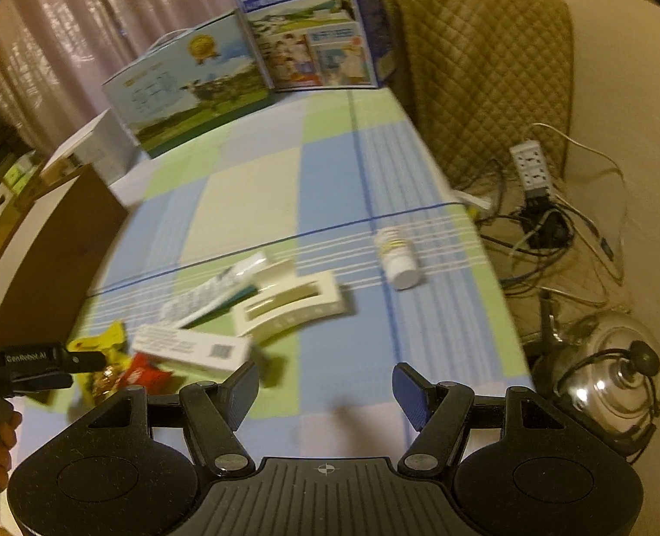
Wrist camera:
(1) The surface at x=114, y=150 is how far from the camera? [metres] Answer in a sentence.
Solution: In this image, the depth of the surface at x=114, y=150 is roughly 0.518 metres.
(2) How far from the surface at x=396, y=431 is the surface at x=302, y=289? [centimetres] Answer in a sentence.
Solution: Between the surface at x=302, y=289 and the surface at x=396, y=431, the distance is 12.4 centimetres.
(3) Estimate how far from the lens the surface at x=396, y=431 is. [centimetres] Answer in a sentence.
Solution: From the viewpoint of this photo, the surface at x=396, y=431 is 18.5 centimetres away.
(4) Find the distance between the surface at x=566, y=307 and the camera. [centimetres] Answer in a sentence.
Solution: Looking through the camera, the surface at x=566, y=307 is about 47.8 centimetres away.
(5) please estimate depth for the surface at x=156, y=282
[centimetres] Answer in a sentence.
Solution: From the viewpoint of this photo, the surface at x=156, y=282 is 33.1 centimetres away.
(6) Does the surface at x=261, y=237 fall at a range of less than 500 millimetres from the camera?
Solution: Yes.
